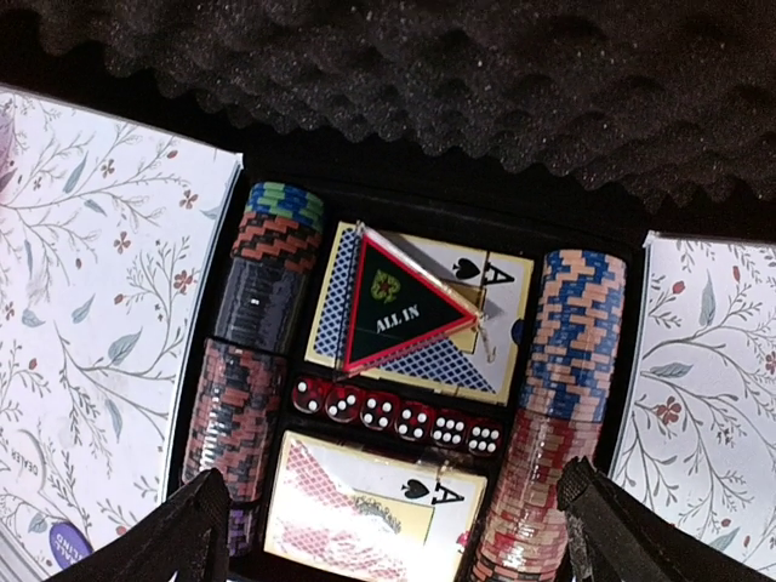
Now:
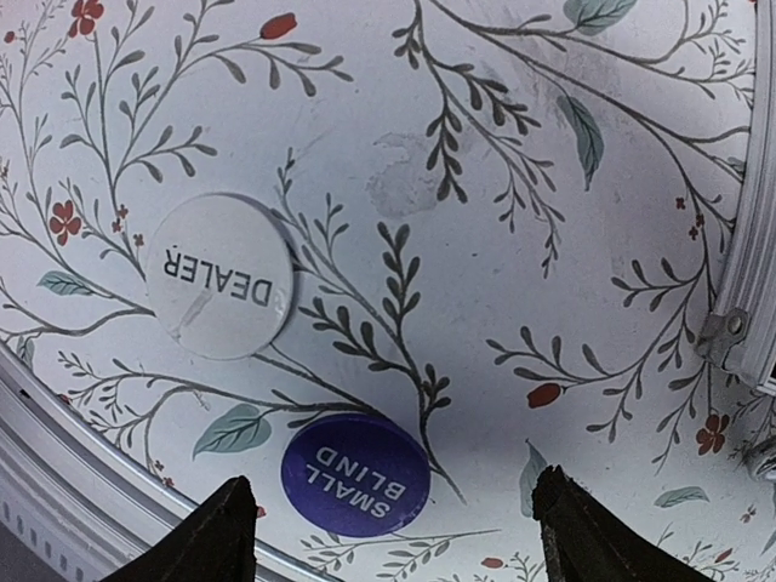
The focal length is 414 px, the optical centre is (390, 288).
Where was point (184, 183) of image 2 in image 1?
[15, 423]
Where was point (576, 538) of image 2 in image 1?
on the gripper
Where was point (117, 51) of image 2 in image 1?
out of view
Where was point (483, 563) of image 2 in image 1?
out of view
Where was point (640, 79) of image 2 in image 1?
[137, 383]
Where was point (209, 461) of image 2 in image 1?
[32, 534]
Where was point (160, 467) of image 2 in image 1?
[19, 536]
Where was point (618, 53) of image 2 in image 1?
[127, 371]
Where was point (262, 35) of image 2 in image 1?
[29, 366]
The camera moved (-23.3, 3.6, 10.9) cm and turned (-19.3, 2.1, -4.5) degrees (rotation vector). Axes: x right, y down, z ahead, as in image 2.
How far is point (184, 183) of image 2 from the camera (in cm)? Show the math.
In image 1: (15, 423)
Lens distortion: too large to triangulate
Depth ≈ 10.8 cm
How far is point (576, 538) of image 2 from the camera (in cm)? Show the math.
In image 1: it moves with the camera, so can't triangulate
Depth ≈ 6.9 cm
